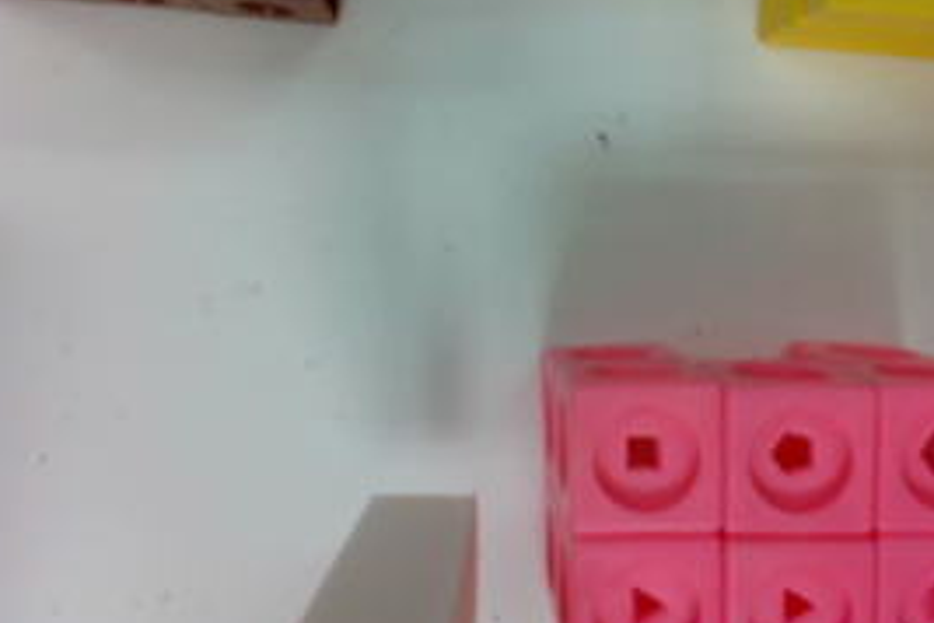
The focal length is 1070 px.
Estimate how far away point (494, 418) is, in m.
0.17
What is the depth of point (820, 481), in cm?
14.0
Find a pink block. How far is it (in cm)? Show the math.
Pixel: (799, 593)
Endpoints: (725, 605), (872, 605)
Size in pixels = 872 - 725 = 147 px
Real size: about 1.9 cm
Distance = focal length * real size / size in pixels = 1070 * 1.9 / 147 = 13.8 cm
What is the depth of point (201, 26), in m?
0.17
